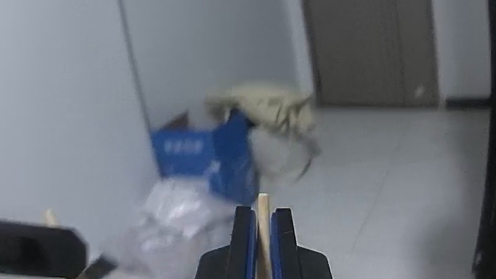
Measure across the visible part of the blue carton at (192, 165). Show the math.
True span ~ 35.5 cm
Edges: (159, 170), (251, 157)
Apparent span = sqrt((251 - 159)**2 + (170 - 157)**2) = 93 px
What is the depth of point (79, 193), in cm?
109.0
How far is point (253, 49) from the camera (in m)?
2.06
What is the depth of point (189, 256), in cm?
104.8
